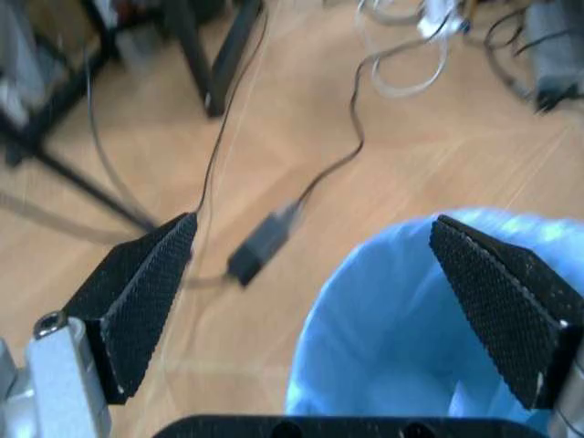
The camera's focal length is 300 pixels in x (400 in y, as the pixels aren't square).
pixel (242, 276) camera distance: 57.6 cm
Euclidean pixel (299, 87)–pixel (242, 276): 55.8 cm
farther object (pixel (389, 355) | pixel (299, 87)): pixel (299, 87)
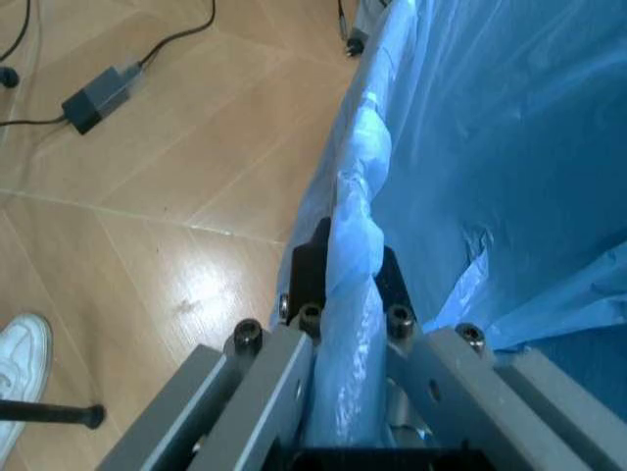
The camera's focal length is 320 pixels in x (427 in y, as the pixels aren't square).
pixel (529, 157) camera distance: 19.2 cm
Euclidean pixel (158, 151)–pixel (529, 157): 73.6 cm
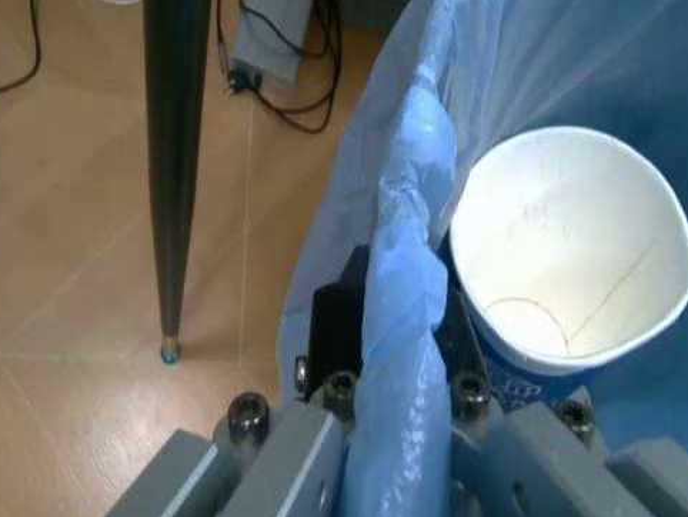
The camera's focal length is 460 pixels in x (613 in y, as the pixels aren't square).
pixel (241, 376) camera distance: 82.5 cm
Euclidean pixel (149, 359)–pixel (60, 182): 30.2 cm
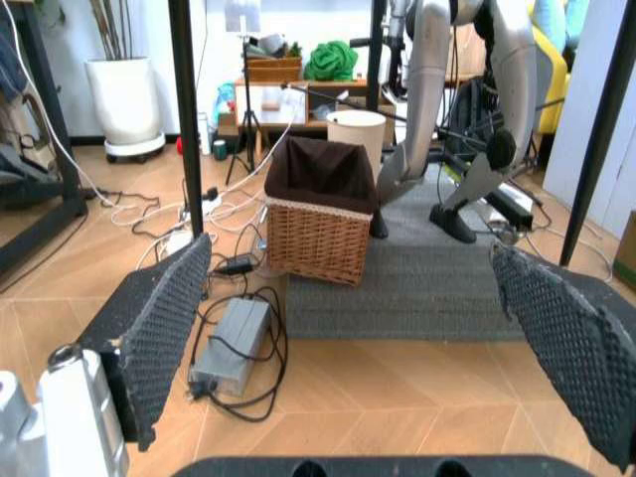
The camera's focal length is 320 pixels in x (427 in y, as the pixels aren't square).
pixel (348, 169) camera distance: 126.3 cm
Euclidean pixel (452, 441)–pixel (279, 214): 60.9 cm
